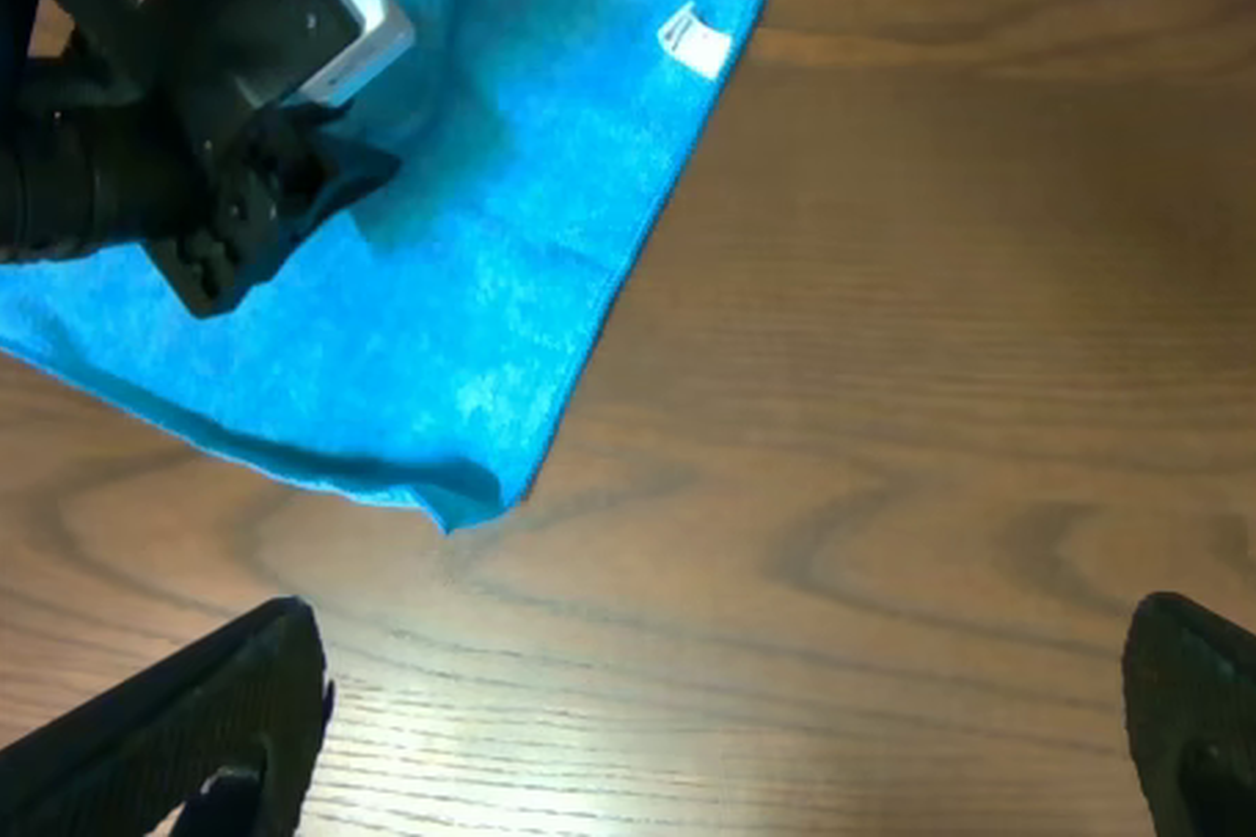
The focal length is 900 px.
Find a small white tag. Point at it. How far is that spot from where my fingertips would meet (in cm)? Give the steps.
Where the fingertips would meet: pixel (708, 665), depth ≈ 9.5 cm
Small white tag: pixel (698, 42), depth ≈ 39.7 cm
Forward = object depth - fingertip depth = 39.7 - 9.5 = 30.2 cm
Right of the fingertips ≈ -0.5 cm
Down from the fingertips ≈ -16.6 cm
Distance = √(forward² + right² + down²) = √(30.2² + (-0.5)² + (-16.6)²) = 34.5 cm
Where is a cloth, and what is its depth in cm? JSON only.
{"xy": [378, 381], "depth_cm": 38.7}
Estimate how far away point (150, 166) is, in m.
0.266
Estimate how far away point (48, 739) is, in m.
0.064
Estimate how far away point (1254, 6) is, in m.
0.381
